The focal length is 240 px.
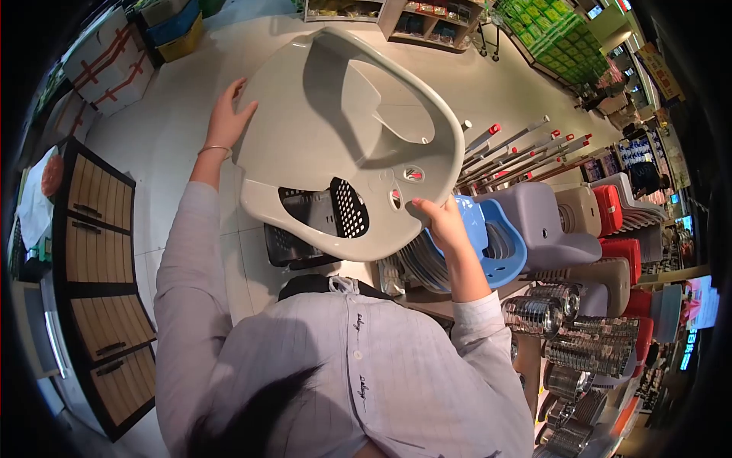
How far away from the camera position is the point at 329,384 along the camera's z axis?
0.612ft

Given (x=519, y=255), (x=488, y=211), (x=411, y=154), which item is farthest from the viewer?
(x=488, y=211)

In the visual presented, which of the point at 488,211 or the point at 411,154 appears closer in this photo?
the point at 411,154

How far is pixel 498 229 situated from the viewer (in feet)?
2.68

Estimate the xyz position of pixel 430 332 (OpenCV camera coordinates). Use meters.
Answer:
(0.083, 0.131, 0.283)

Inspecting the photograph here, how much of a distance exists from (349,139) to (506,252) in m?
0.70

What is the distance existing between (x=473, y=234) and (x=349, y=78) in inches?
29.89

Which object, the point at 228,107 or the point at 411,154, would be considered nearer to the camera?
the point at 228,107

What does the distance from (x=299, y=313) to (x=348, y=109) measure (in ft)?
1.21

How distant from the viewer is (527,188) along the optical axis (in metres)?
0.81

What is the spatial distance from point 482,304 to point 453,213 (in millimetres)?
160

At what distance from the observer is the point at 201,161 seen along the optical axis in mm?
277

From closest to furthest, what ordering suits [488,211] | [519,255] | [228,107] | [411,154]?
[228,107] → [411,154] → [519,255] → [488,211]

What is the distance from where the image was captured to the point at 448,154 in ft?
1.07

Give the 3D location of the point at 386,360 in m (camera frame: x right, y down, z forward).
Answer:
(0.021, 0.138, 0.229)

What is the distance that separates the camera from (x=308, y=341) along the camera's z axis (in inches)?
9.10

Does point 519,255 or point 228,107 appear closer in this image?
point 228,107

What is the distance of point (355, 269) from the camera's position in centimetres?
136.1

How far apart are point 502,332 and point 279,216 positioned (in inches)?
17.54

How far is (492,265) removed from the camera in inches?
29.47

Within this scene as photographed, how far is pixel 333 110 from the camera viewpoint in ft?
1.33

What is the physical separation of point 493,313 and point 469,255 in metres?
0.11

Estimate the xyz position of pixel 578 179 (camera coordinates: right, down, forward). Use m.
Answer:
(2.891, -0.727, 2.194)
